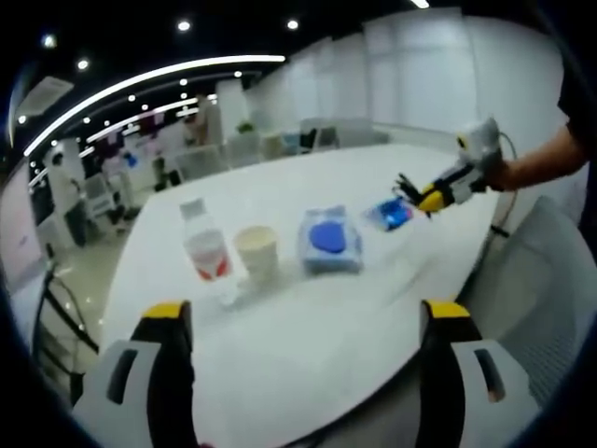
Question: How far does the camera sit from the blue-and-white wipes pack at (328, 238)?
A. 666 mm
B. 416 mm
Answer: B

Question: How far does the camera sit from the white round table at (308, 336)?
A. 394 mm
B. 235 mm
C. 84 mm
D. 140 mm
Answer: B

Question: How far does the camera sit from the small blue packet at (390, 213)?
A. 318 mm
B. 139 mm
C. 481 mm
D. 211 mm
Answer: C

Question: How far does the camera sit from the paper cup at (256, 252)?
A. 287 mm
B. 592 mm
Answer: A

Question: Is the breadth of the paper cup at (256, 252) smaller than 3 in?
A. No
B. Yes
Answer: B

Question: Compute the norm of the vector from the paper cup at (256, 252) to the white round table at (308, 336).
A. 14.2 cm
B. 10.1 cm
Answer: A

